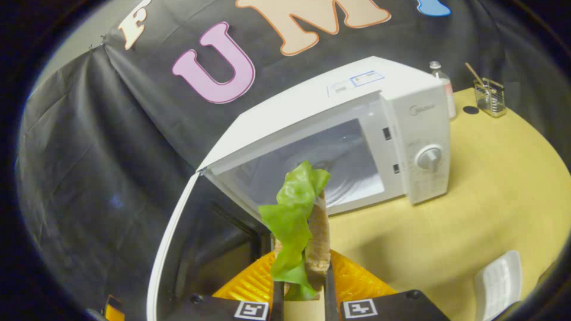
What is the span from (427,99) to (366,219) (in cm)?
28.7

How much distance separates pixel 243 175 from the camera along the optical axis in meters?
0.400

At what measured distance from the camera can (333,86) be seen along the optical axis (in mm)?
318

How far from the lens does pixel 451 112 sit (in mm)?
363

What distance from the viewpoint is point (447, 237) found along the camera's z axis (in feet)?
0.706

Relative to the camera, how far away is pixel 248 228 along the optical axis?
39.3 centimetres

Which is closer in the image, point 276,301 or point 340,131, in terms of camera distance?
point 276,301

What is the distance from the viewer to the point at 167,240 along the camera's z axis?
18.0 centimetres

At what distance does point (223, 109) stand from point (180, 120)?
0.182 meters

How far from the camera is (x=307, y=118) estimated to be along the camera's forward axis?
252 mm

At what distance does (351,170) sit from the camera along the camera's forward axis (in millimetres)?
417

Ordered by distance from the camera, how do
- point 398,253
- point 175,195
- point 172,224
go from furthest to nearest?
point 175,195, point 398,253, point 172,224

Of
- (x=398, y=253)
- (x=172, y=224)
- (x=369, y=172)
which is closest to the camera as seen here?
(x=172, y=224)

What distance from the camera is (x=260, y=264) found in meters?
0.105

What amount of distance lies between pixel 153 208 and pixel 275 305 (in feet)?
3.263

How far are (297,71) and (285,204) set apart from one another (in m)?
0.529

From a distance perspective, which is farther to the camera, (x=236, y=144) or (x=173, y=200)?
(x=173, y=200)

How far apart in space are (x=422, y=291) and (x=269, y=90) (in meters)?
0.682

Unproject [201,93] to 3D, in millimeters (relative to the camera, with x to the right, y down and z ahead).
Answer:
(-296, -265, 581)

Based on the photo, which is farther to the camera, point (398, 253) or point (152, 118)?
point (152, 118)

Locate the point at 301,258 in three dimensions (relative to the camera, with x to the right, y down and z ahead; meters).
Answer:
(0.008, 0.066, 0.099)

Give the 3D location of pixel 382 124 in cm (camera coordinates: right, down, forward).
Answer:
(13.7, -6.0, 24.2)
